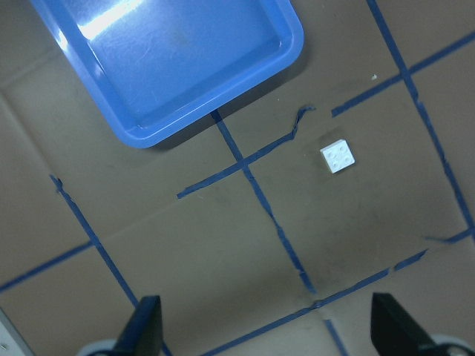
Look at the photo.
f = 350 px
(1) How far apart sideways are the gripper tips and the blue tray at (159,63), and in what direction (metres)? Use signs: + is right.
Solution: -0.116
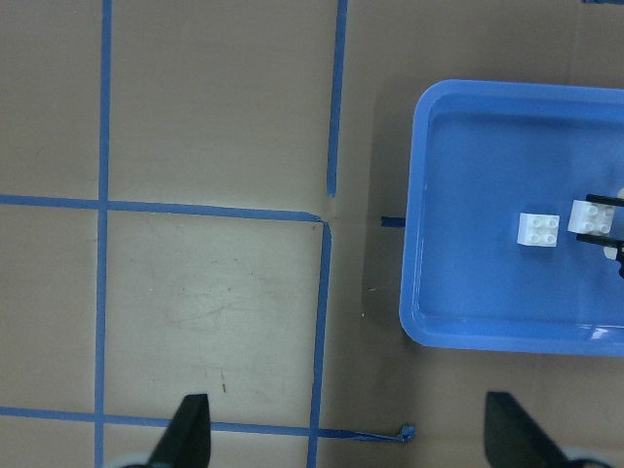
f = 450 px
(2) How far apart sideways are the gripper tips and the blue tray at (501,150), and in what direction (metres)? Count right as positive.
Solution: +0.180
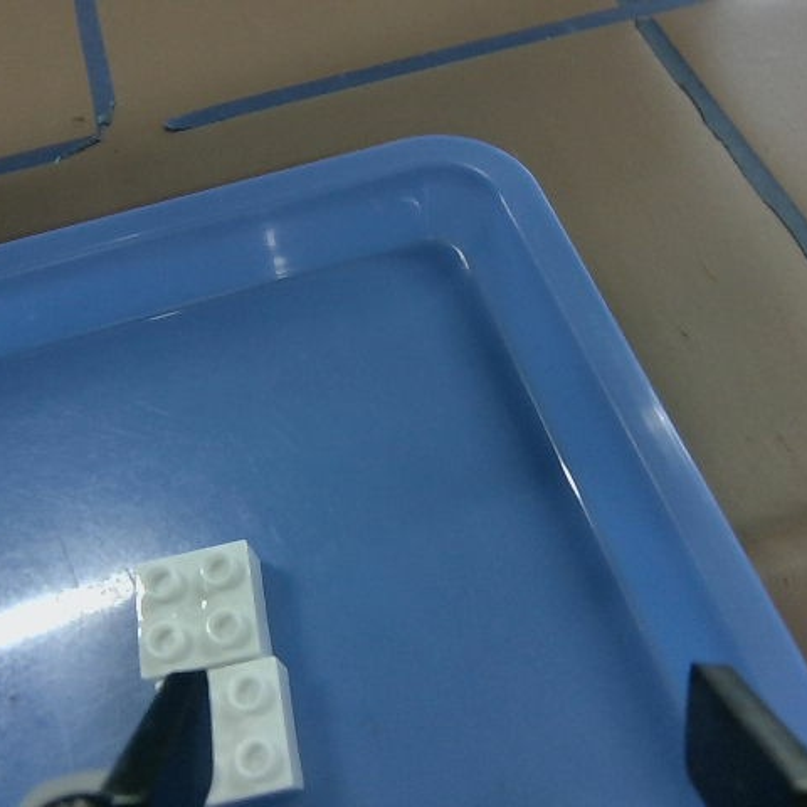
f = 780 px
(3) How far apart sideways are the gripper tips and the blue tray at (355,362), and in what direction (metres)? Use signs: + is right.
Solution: -0.023
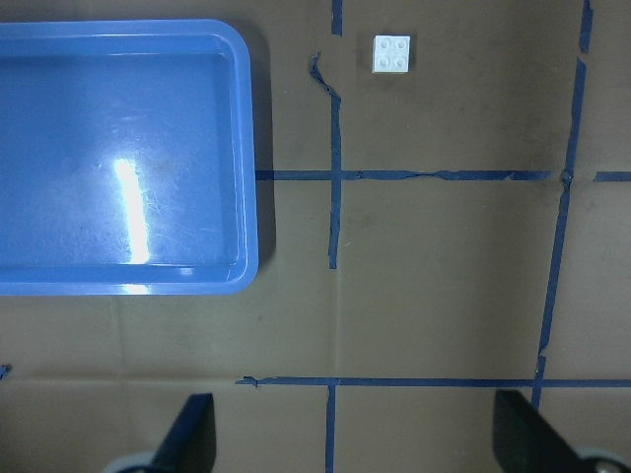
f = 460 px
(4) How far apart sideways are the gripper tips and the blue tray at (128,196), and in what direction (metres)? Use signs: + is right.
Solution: -0.211
